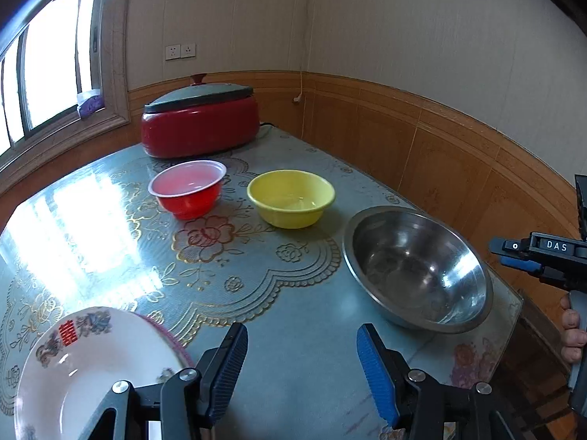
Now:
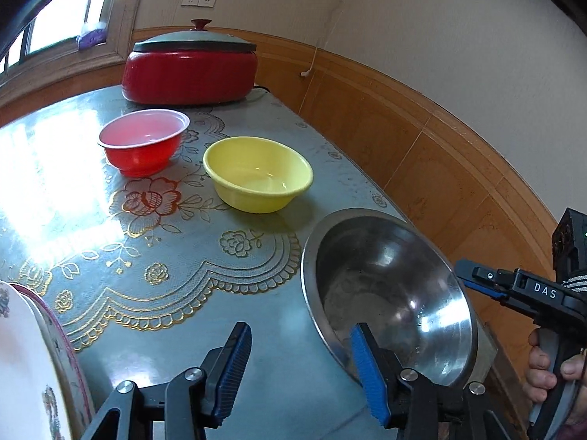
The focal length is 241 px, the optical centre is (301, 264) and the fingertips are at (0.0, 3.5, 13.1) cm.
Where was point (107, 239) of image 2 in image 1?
[182, 268]
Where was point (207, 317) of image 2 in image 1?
[280, 307]
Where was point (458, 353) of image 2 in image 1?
[478, 297]
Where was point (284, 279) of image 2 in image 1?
[332, 271]
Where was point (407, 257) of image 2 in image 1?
[419, 235]
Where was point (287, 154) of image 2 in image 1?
[309, 178]
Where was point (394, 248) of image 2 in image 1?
[408, 231]
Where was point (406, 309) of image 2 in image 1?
[430, 276]
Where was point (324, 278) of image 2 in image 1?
[361, 265]
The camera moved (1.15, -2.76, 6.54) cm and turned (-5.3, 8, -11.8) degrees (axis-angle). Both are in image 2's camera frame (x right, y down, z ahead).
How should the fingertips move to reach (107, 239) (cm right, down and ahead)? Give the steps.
In image 1: (182, 268)
Lens distortion: too large to triangulate
Estimated depth ≈ 17.0 cm
Right of the camera ≈ -18.1 cm
Down from the camera ≈ -2.3 cm
From the fingertips = (right, down, depth) − fingertips = (-18.1, -2.3, 17.0) − (0.0, 3.5, 13.1) = (-18.1, -5.8, 3.9) cm
Between the fingers? no
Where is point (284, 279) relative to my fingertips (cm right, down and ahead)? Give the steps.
In image 1: (332, 271)
Lens distortion: small
Corrected for the turn = (332, 271) rotated by (5.3, -8, 11.8) degrees = (299, 252)
Parallax in y = 252 − 279 = -27 px
Pixels from centre = 252 − 264 = -12 px
Depth = (focal length × move down − pixels from centre × move ahead) ÷ parallax = (241 × (-2.76) − (-12) × 6.54) ÷ (-27) = (-665.16 − (-78.48)) ÷ (-27) = -586.68 ÷ (-27) = 21.7 cm
Right of the camera = (x − centre x) × depth ÷ focal length = (284 − 301) × 21.7 ÷ 241 = -1.5 cm
Down from the camera = (y − centre y) × depth ÷ focal length = (279 − 264) × 21.7 ÷ 241 = 1.4 cm
From the fingertips = (right, down, depth) − fingertips = (-1.5, 1.4, 21.7) − (0.0, 3.5, 13.1) = (-1.5, -2.1, 8.6) cm
Between the fingers? no
